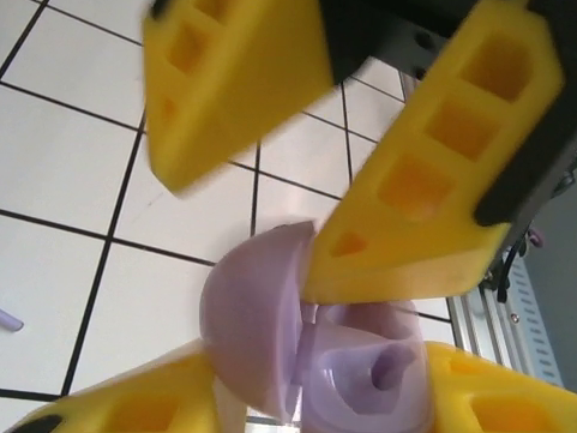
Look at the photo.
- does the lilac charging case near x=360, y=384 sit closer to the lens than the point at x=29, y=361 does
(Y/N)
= Y
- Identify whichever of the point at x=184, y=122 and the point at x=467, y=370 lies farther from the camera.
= point at x=184, y=122
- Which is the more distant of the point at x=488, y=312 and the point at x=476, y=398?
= point at x=488, y=312
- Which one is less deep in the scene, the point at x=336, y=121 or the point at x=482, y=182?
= point at x=482, y=182
